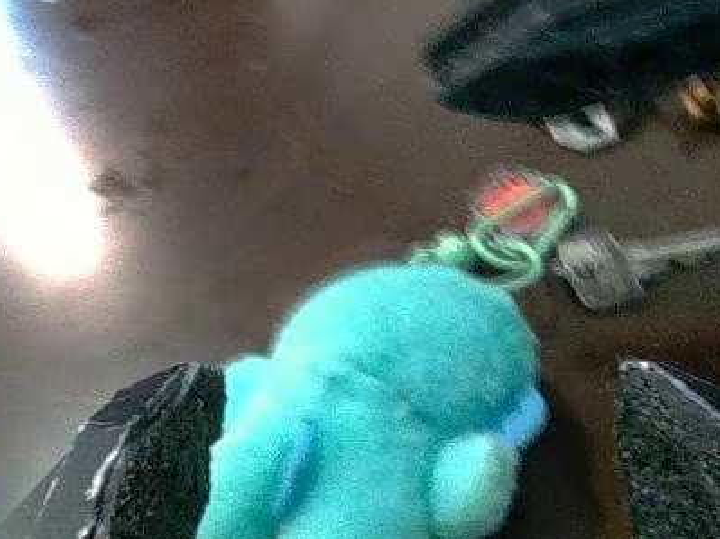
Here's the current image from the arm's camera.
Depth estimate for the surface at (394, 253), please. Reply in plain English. Looks like 24.0 centimeters.
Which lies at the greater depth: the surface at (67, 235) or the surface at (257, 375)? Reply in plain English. That would be the surface at (67, 235).
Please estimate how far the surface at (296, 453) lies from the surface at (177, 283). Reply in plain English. Close to 10.5 centimeters.
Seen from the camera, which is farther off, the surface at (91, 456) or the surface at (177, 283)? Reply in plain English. The surface at (177, 283) is farther.
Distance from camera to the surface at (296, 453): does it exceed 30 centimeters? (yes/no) No
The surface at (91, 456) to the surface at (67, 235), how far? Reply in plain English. Close to 21.1 centimeters.
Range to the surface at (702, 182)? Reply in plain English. I'd say 24.6 centimeters.
